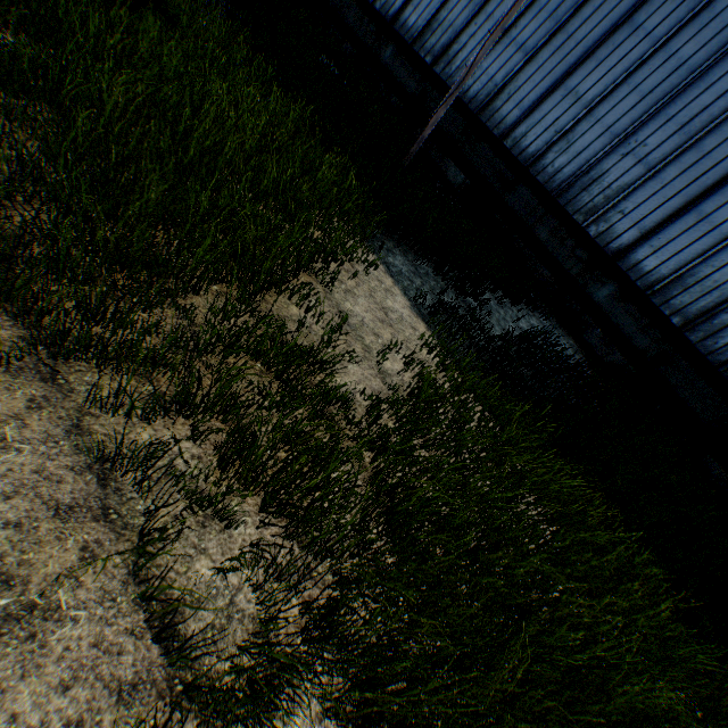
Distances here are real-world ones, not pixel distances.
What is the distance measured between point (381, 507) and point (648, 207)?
42.9ft

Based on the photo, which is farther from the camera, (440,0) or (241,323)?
(440,0)

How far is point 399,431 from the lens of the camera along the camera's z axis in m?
4.02

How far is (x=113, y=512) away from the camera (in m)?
2.23

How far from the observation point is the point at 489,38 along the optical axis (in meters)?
8.27

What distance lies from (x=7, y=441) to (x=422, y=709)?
301 cm

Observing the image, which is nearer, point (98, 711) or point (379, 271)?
point (98, 711)

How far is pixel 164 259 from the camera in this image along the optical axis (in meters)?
3.35

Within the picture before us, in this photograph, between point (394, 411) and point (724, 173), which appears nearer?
point (394, 411)

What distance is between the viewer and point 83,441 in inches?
92.4

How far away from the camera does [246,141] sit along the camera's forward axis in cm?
503

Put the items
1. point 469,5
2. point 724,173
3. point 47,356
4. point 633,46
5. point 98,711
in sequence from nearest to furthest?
point 98,711
point 47,356
point 724,173
point 633,46
point 469,5

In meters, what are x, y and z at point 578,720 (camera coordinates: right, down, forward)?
(1.71, 2.85, 2.90)

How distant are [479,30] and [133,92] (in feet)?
47.4

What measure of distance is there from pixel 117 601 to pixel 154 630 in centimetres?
26

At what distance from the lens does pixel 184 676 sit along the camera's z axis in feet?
6.57

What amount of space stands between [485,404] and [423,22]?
16.5 metres

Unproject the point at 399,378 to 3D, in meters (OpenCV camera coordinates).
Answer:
(0.48, 0.19, 4.84)

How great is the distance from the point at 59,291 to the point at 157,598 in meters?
2.25

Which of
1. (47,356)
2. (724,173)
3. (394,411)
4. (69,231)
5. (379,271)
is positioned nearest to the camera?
(47,356)

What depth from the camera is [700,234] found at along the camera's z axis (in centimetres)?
1059

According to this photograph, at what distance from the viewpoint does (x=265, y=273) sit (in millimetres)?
4008

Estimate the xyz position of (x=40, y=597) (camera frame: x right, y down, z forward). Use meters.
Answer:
(-1.65, 1.19, 1.86)
